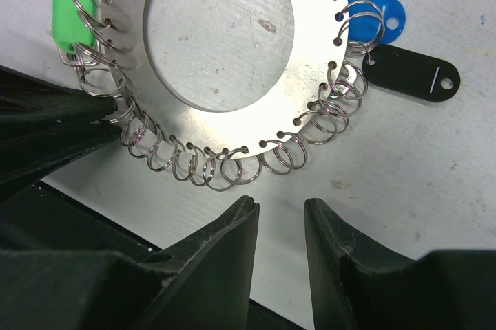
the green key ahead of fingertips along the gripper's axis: 3.3 in
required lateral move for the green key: left
